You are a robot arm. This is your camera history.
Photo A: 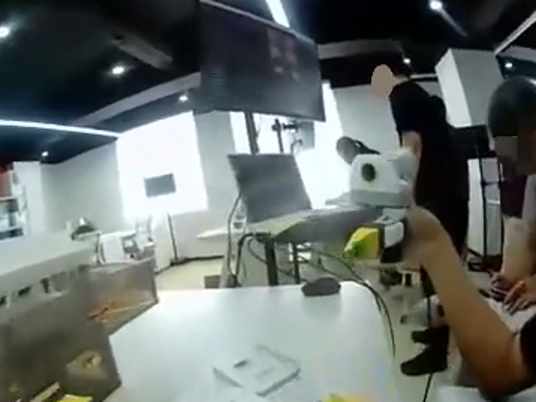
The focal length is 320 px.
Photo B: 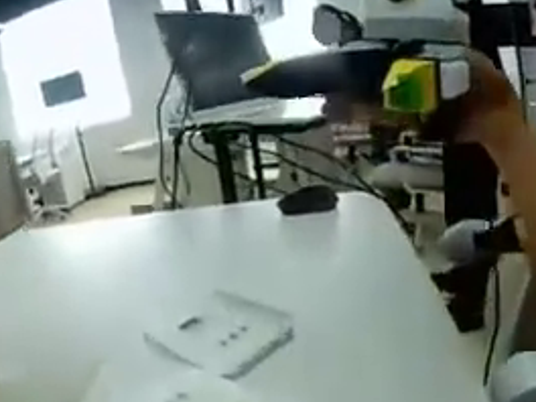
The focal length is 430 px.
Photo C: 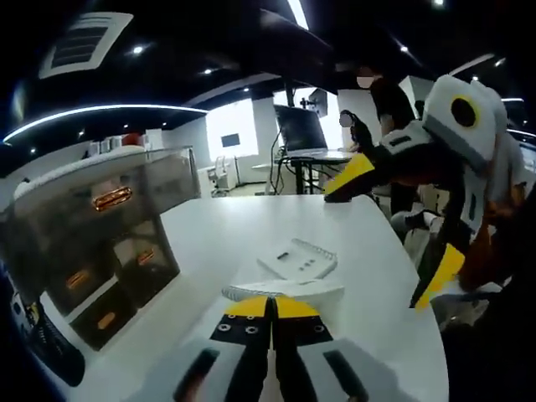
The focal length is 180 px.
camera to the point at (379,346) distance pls Approx. 0.12m.
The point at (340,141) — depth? Approx. 3.85m.
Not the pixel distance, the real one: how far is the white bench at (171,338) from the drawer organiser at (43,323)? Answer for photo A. Approx. 0.32m.
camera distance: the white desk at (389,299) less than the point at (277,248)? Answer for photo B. Yes.
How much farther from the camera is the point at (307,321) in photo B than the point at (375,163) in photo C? 0.24m.
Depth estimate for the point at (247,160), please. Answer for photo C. Approx. 4.60m.
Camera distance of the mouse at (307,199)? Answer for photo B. Approx. 0.66m.
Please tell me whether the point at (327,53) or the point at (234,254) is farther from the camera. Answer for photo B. The point at (234,254).
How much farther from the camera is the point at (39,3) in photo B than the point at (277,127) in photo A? 2.16m.
